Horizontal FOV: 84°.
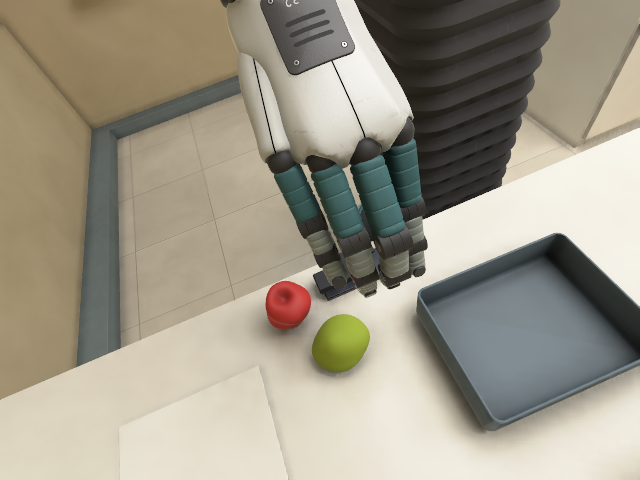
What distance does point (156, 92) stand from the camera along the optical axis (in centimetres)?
224.9

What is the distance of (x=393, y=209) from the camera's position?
175 millimetres

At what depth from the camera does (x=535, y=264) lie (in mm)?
449

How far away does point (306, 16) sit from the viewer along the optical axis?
0.165m

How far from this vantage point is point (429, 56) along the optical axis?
0.574 meters

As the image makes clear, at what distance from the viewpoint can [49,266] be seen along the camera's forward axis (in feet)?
4.536

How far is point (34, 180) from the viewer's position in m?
1.508

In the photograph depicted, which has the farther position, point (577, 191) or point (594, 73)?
point (594, 73)

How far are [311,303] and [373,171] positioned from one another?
1.087 ft

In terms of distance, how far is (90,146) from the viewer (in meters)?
2.163

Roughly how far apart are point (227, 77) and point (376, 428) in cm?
242.9

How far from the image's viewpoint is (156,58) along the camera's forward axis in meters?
2.112

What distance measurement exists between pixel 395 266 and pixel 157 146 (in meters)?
2.313

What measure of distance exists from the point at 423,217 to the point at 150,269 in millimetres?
1267

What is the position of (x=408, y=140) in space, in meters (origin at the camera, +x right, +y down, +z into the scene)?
(0.044, -0.049, 0.175)

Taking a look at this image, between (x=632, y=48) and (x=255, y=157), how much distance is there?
1612 mm

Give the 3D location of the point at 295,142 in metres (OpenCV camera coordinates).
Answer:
(-0.012, -0.046, 0.169)

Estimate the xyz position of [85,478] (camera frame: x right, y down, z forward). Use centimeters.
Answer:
(-26.5, 27.0, 40.1)

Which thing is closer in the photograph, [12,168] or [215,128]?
[12,168]

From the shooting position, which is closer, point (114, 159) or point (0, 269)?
point (0, 269)

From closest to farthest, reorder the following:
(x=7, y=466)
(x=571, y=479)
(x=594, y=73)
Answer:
(x=571, y=479) → (x=7, y=466) → (x=594, y=73)

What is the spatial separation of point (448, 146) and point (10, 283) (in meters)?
1.398

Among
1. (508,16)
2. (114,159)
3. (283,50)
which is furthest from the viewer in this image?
(114,159)
